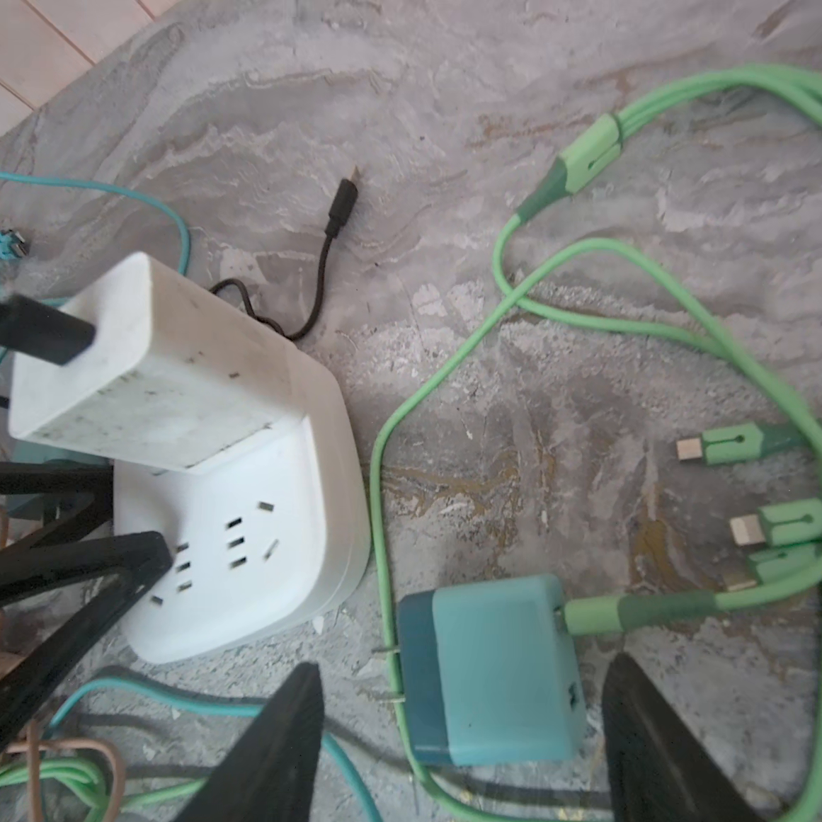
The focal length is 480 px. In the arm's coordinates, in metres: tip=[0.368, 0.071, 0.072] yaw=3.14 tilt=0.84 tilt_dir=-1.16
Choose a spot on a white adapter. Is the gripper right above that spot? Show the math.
White adapter: at (193, 396)
Spot straight below the gripper: (496, 657)
Offset right in the image ≈ -0.070 m
Offset up in the image ≈ 0.063 m
Image right, in the arm's axes = (cos(yaw), sin(yaw)) = (cos(3.14), sin(3.14)) = (-1.000, 0.002)
Image up, in the arm's axes = (-sin(yaw), cos(yaw)) = (-0.002, -1.000)
Move = offset right * image right + offset up * image up = -0.070 * (-1.000, 0.002) + 0.063 * (-0.002, -1.000) = (0.070, -0.063) m
Target = tip + move = (0.368, 0.071) + (0.070, -0.063) = (0.438, 0.008) m
Distance to move = sqrt(0.070^2 + (-0.063)^2) = 0.094 m
Lined up (within 0.02 m)? 0.094 >= 0.02, so no
